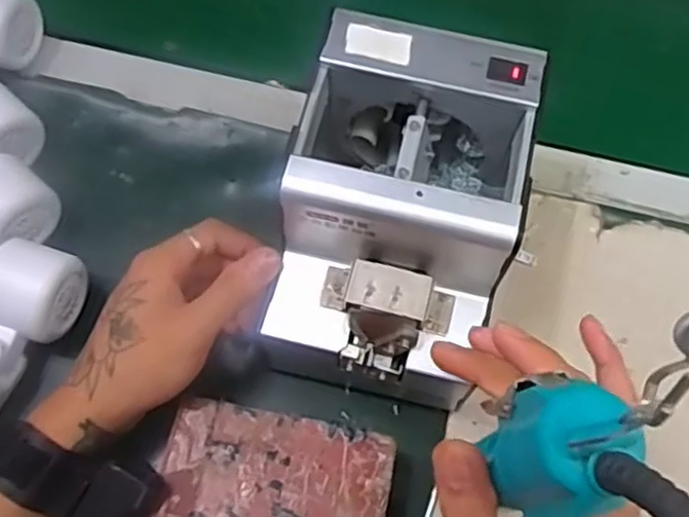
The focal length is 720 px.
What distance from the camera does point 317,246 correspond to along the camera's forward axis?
0.418 m

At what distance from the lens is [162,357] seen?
397 mm

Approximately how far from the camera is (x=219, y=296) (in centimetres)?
40.8

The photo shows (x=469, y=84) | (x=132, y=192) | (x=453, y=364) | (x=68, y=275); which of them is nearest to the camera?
(x=453, y=364)

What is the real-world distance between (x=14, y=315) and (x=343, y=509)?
0.226 meters

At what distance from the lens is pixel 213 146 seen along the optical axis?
1.746ft

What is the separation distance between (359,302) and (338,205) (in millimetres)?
57

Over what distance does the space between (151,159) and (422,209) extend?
0.251 m

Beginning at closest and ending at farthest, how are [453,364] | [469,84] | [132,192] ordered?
[453,364] < [469,84] < [132,192]

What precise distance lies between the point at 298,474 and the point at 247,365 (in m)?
0.092

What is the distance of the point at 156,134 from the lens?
0.536 metres

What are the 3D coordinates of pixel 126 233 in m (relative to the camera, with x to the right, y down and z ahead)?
(-0.151, -0.017, 0.505)

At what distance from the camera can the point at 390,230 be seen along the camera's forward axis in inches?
16.49

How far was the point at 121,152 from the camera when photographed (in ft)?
1.734

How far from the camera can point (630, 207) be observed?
20.50 inches

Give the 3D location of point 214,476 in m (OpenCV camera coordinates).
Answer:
(-0.073, 0.123, 0.406)

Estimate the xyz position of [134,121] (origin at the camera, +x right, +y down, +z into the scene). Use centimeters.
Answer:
(-15.5, -10.0, 53.9)

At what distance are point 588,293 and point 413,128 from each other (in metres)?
0.190

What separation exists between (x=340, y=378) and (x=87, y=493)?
164mm

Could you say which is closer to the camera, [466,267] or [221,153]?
[466,267]

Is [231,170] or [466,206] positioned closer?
[466,206]

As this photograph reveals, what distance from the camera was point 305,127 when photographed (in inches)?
15.29

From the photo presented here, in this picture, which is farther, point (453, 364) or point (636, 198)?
point (636, 198)
